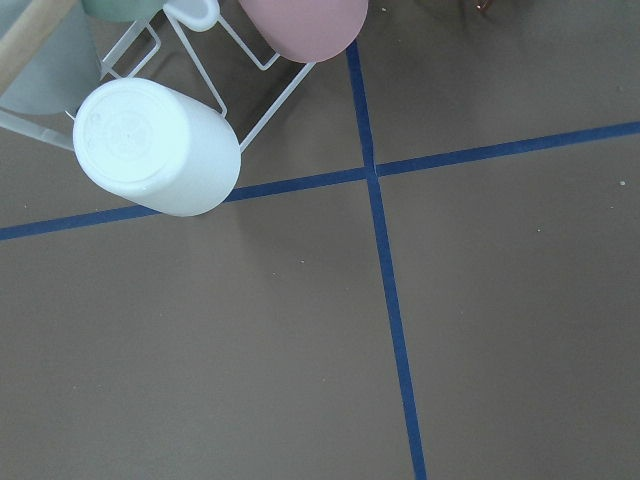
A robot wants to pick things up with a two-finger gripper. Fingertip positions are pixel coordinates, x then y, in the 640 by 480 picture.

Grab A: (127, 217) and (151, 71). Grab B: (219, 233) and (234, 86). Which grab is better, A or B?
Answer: A

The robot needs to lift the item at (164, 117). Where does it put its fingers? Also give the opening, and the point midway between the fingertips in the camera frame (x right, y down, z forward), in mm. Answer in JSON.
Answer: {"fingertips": [[134, 219], [190, 79]], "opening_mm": 81, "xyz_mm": [-84, -50, 249]}

